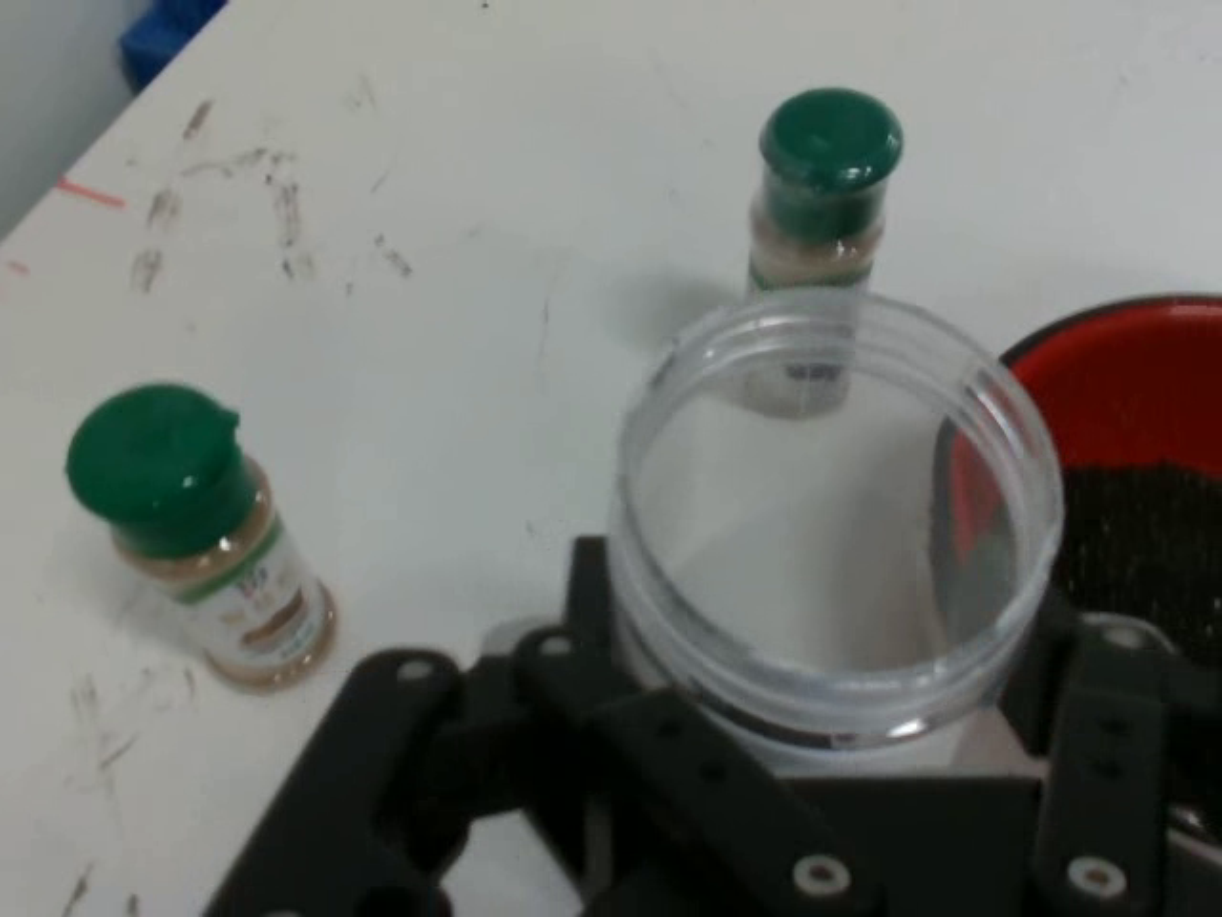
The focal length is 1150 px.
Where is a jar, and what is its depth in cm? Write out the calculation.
Position in the image: (159, 467)
Opposite edges: (148, 578), (270, 489)
Size in the image = sqrt((270 - 148)^2 + (578 - 489)^2) = 151 px
Real size ≈ 3.4 cm
Depth = focal length * real size / size in the image = 1150 * 3.4 / 151 = 25.9 cm
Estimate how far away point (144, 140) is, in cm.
46.5
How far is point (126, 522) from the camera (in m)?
0.255
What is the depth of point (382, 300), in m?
0.412
